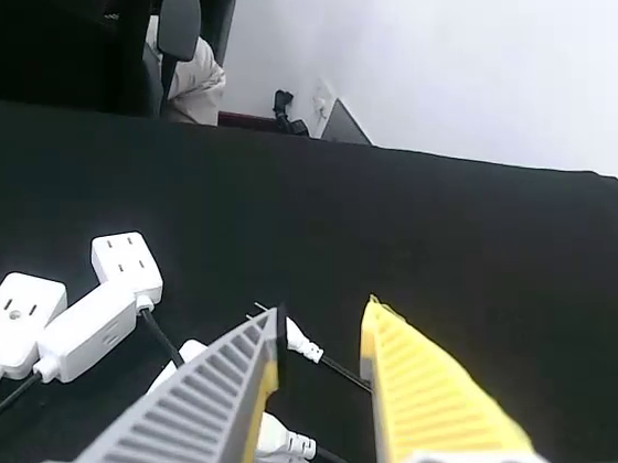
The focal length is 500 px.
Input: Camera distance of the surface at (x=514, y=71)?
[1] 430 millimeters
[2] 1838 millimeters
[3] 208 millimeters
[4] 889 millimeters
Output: [4]
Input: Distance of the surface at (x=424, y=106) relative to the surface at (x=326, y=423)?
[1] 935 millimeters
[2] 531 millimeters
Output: [1]
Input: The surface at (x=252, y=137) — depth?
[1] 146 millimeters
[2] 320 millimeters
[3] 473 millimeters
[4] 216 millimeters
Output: [3]
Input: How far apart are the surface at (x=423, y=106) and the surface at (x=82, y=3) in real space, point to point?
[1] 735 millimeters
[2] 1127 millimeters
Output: [1]
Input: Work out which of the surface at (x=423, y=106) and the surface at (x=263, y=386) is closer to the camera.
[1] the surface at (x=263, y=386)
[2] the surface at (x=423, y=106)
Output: [1]
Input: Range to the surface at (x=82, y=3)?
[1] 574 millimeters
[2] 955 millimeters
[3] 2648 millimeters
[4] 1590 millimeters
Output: [1]
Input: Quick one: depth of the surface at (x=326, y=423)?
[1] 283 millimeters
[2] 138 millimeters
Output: [1]
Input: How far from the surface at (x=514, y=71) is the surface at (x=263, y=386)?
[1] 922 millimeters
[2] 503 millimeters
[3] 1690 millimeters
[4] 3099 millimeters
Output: [1]
